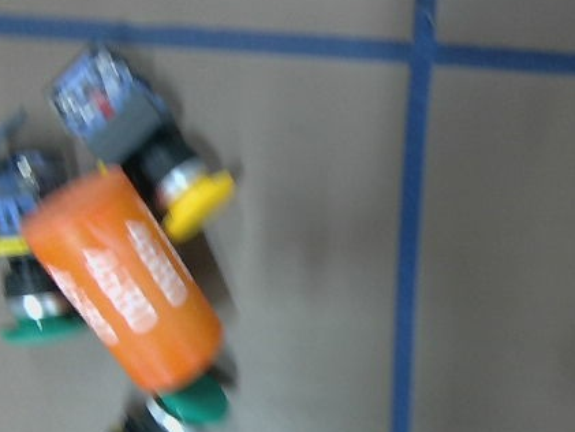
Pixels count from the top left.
The orange cylinder has a width of 4.4 cm.
The estimated length of the orange cylinder is 9.2 cm.
The orange cylinder has a depth from the camera of 23.1 cm.
